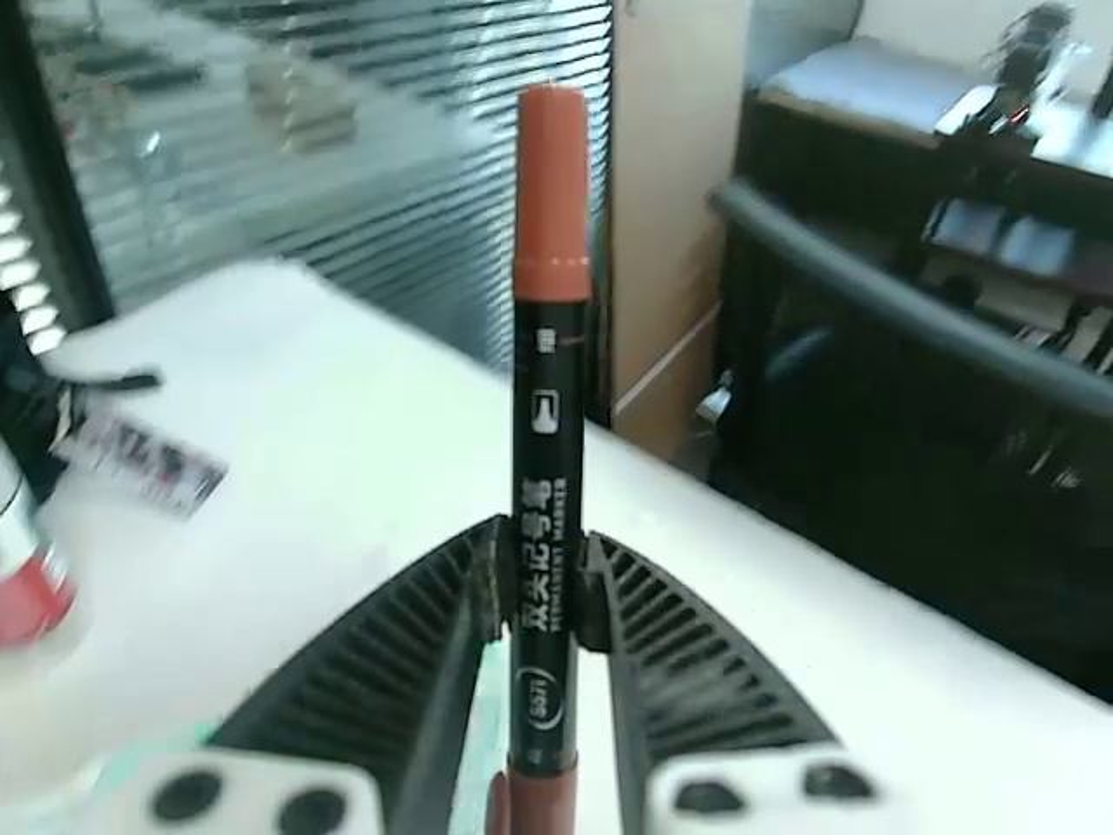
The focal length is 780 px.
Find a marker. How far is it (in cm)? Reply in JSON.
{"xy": [550, 233], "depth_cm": 12.0}
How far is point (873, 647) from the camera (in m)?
0.507
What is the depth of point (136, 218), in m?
0.721
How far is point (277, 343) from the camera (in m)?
0.666
